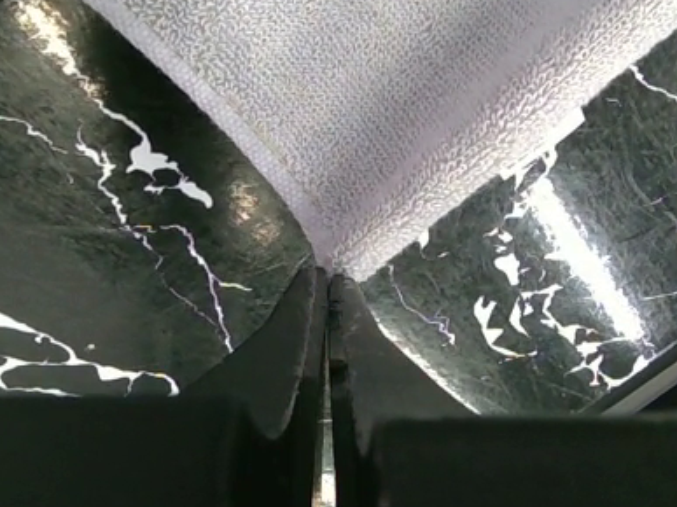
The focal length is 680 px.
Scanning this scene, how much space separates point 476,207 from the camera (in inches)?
8.30

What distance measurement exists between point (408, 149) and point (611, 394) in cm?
17.6

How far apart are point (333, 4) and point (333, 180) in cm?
4.1

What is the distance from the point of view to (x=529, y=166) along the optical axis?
0.679 feet

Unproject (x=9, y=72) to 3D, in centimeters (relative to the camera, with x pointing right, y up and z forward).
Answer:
(-7.7, 4.2, 15.6)

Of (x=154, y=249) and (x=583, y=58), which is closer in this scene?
(x=583, y=58)

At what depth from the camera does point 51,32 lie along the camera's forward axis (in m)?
0.154

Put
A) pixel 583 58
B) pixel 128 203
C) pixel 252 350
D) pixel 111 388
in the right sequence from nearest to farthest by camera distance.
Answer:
pixel 252 350, pixel 583 58, pixel 128 203, pixel 111 388

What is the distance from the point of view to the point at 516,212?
0.216 meters

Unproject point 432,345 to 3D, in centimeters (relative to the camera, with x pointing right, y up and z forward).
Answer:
(3.3, -3.1, 23.8)

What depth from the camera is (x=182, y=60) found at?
0.151 metres

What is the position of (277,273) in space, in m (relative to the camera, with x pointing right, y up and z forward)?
(-0.018, -0.006, 0.206)

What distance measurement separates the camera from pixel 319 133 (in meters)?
0.161

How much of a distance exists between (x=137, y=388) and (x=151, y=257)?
49 mm

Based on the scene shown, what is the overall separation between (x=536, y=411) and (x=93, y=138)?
194 mm

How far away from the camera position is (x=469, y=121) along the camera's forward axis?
0.146m

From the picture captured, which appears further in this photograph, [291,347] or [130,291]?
[130,291]

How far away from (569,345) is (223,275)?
134 millimetres

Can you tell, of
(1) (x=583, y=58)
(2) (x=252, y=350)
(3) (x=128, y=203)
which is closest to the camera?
(2) (x=252, y=350)

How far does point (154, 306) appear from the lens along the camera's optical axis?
202mm

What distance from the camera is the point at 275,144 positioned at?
16.3cm

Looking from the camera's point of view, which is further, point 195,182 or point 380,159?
point 195,182

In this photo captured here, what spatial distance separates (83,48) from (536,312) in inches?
6.68
